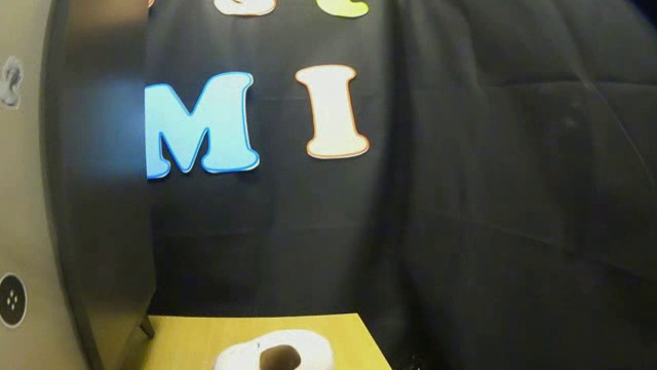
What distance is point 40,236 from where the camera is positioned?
0.624 ft

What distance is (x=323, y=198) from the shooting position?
0.844 meters

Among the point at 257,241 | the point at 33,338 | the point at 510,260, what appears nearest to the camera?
the point at 33,338

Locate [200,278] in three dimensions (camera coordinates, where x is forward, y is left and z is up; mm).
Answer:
(737, 311, -260)

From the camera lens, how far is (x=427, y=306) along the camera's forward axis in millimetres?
804

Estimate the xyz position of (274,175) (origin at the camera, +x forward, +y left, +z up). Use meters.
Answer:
(0.817, 0.133, 0.028)

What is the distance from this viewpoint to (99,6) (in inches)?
10.45

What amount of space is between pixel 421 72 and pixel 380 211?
487mm

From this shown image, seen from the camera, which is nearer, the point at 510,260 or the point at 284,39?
the point at 510,260

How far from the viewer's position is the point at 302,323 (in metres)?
0.642

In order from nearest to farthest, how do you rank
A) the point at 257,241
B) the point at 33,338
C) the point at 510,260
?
the point at 33,338, the point at 510,260, the point at 257,241

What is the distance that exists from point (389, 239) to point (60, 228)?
0.801 m

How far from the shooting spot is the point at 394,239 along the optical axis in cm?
89.5

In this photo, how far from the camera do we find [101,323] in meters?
0.258

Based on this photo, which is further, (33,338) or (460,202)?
(460,202)

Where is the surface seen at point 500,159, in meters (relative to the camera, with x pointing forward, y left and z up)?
(0.720, -0.422, 0.084)

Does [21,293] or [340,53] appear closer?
[21,293]

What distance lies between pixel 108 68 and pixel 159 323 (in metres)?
0.561

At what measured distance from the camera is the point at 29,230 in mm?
175

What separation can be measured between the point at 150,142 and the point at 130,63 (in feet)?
1.176

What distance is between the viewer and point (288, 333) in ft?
1.492

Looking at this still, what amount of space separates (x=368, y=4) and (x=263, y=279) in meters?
1.062

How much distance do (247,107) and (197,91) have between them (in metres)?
0.141
